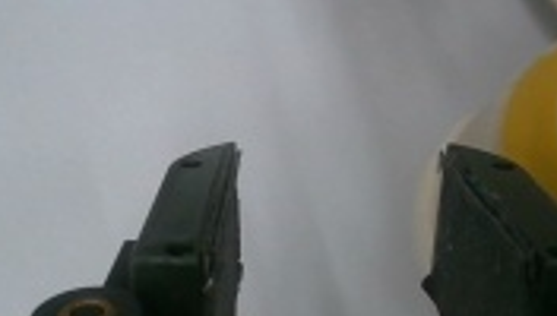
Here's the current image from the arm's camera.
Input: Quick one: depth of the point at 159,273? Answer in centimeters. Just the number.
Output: 7.1
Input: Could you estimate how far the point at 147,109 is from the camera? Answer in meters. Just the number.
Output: 0.171
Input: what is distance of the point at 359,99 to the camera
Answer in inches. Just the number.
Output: 7.0
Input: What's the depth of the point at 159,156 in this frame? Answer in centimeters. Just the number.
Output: 16.7
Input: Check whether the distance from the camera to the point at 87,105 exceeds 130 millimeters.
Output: yep
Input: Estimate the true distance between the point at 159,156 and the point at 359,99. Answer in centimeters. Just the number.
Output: 5.2
